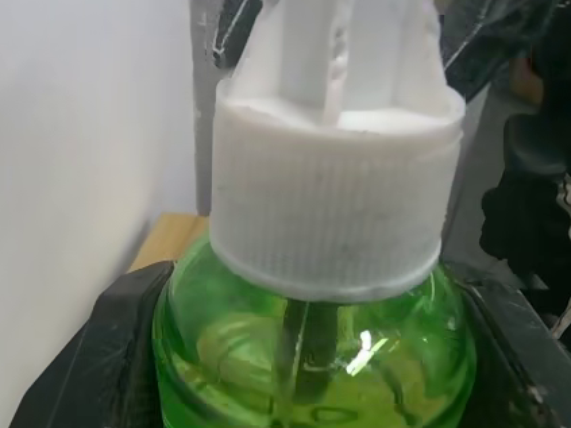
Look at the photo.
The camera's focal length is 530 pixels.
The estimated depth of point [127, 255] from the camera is 0.546m.
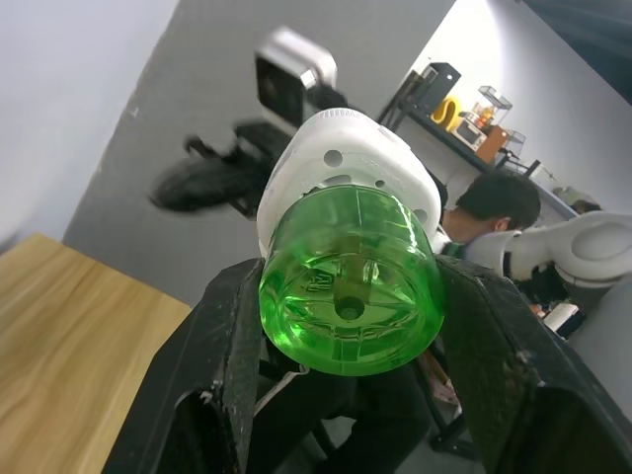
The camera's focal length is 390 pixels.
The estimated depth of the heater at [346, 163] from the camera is 0.123m.
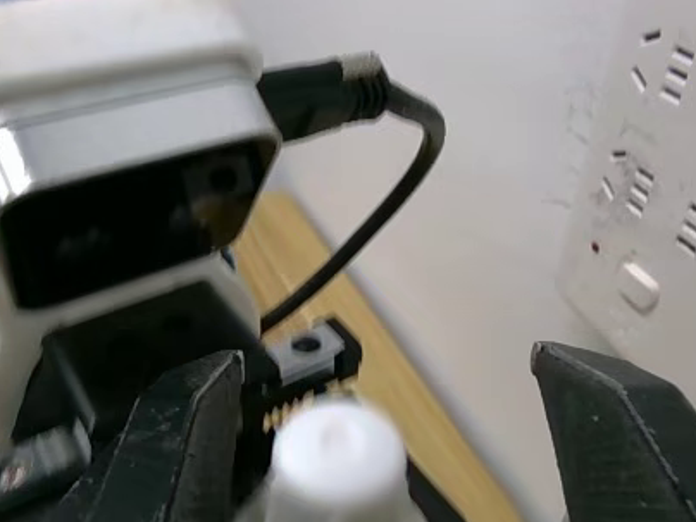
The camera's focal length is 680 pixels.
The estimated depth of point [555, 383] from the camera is 0.097m.
